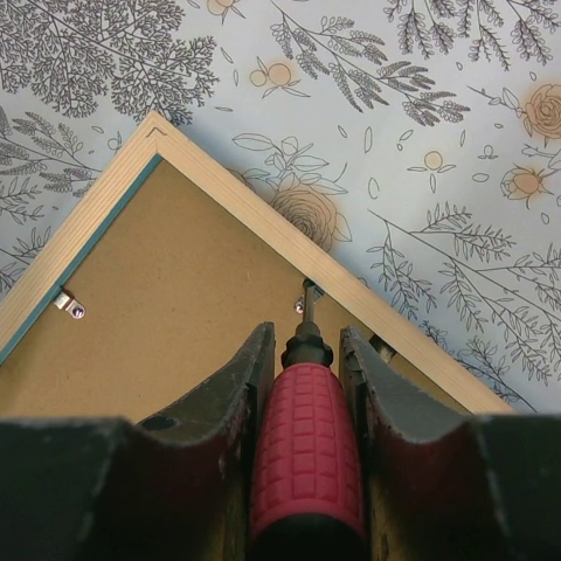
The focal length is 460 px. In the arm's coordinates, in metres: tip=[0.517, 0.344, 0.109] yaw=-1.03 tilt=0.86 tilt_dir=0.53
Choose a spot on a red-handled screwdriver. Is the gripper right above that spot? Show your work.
Red-handled screwdriver: pixel (306, 490)
Going straight down, the gripper lands at: (307, 336)
Gap right in the picture ~ -0.001 m
Gap up in the picture ~ -0.018 m
Picture right, in the arm's axes = (cos(yaw), sin(yaw)) = (cos(-1.03), sin(-1.03)) = (0.515, -0.857)
Picture up, in the arm's axes = (-sin(yaw), cos(yaw)) = (0.857, 0.515)
Move = gap right * picture right + gap up * picture up = -0.001 * (0.515, -0.857) + (-0.018) * (0.857, 0.515) = (-0.016, -0.008) m
Target = tip + move = (0.517, 0.344) + (-0.016, -0.008) = (0.501, 0.336) m
Length of the move = sqrt((-0.016)**2 + (-0.008)**2) = 0.018 m
Lined up (within 0.02 m)? 0.018 < 0.02, so yes
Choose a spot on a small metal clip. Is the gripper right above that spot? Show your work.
Small metal clip: pixel (64, 300)
Going straight down, the gripper lands at: (307, 336)
Gap right in the picture ~ -0.121 m
Gap up in the picture ~ 0.008 m
Picture right, in the arm's axes = (cos(yaw), sin(yaw)) = (cos(-1.03), sin(-1.03)) = (0.515, -0.857)
Picture up, in the arm's axes = (-sin(yaw), cos(yaw)) = (0.857, 0.515)
Move = gap right * picture right + gap up * picture up = -0.121 * (0.515, -0.857) + 0.008 * (0.857, 0.515) = (-0.055, 0.108) m
Target = tip + move = (0.517, 0.344) + (-0.055, 0.108) = (0.462, 0.452) m
Length of the move = sqrt((-0.055)**2 + 0.108**2) = 0.121 m
Lined up (within 0.02 m)? 0.121 >= 0.02, so no
